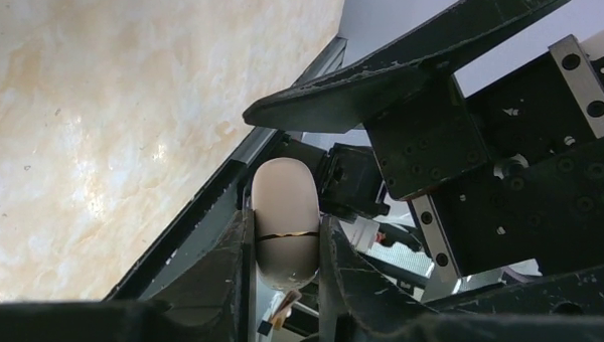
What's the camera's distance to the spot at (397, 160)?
Around 20.4 cm
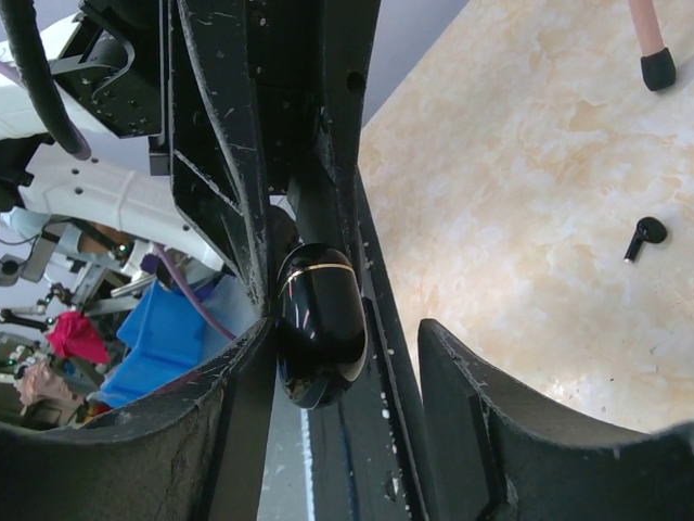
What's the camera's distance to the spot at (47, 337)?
Around 257.2 cm
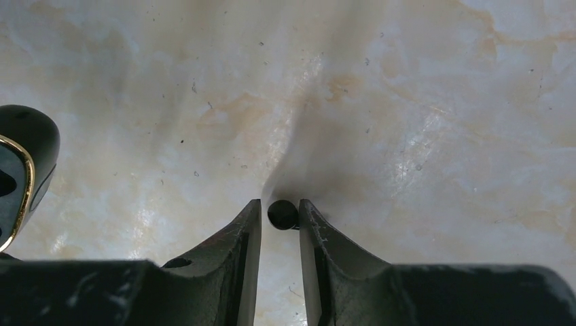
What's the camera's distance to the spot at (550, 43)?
Around 11.3 cm
